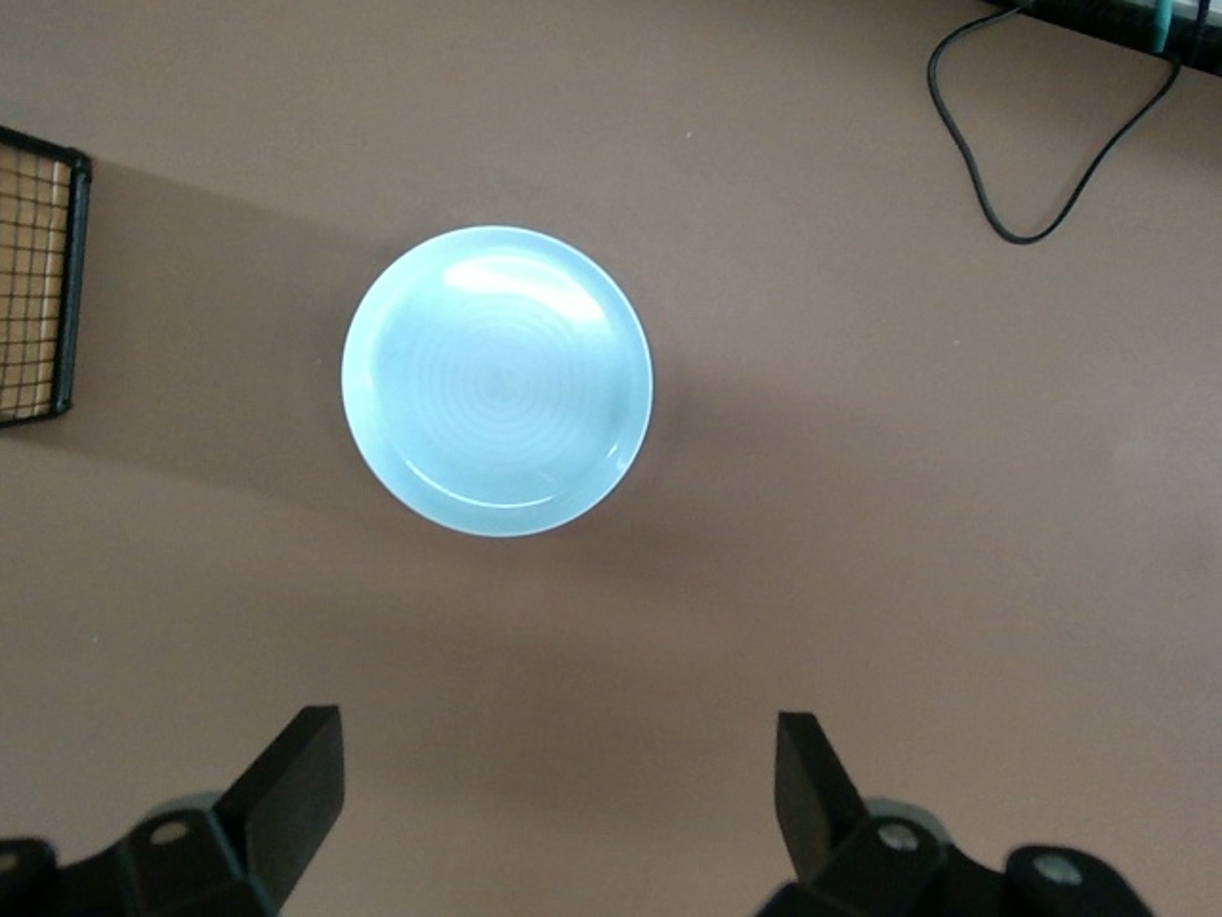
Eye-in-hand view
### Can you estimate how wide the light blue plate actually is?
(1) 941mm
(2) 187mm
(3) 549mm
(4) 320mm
(2) 187mm

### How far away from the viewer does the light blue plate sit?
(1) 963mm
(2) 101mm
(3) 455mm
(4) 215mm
(3) 455mm

